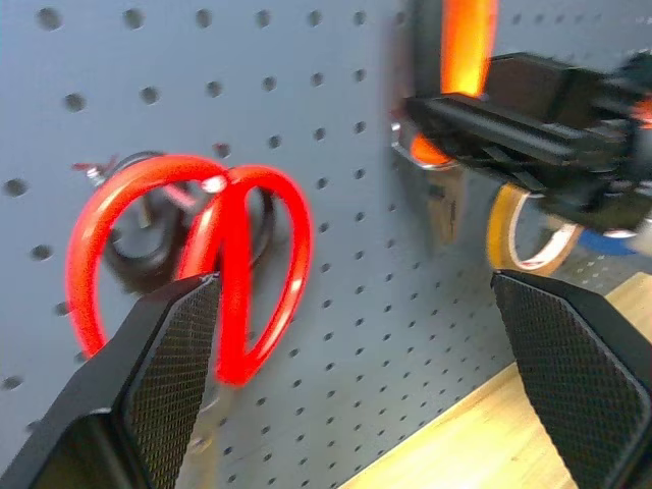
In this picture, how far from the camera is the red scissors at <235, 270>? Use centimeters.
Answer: ~14.3 centimeters.
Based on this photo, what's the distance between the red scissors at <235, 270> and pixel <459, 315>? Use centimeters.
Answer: ~22.1 centimeters.
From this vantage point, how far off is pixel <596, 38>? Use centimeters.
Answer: ~27.3 centimeters.
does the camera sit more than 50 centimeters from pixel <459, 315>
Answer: No.
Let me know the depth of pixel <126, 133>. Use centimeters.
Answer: ~14.1 centimeters.
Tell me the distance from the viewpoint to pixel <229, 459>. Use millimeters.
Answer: ~229 millimeters.
